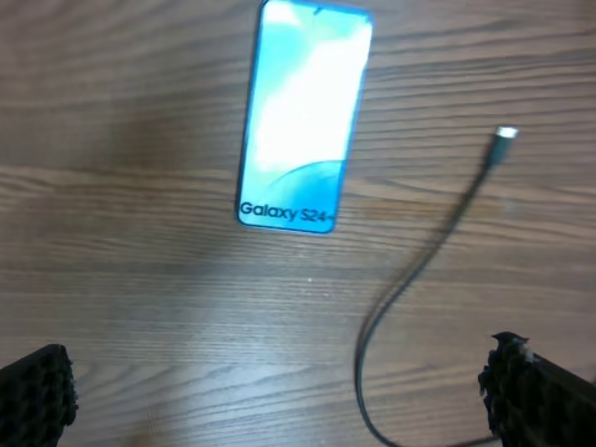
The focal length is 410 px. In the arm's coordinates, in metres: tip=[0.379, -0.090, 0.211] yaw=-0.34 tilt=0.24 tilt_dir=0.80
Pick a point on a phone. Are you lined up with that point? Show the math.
Phone: pixel (314, 36)
Where the gripper would land: (237, 203)
Offset right in the picture ≈ 0.053 m
Offset up in the picture ≈ 0.115 m
Picture right, in the arm's axes = (cos(yaw), sin(yaw)) = (cos(-0.34), sin(-0.34)) = (0.943, -0.333)
Picture up, in the arm's axes = (-sin(yaw), cos(yaw)) = (0.333, 0.943)
Move = offset right × picture right + offset up × picture up = 0.053 × (0.943, -0.333) + 0.115 × (0.333, 0.943) = (0.088, 0.091) m
New position = tip + move = (0.379, -0.090) + (0.088, 0.091) = (0.467, 0.001) m
Length of the move = √(0.088² + 0.091²) = 0.127 m
Lined up (within 0.02 m)? 0.127 ≥ 0.02, so no
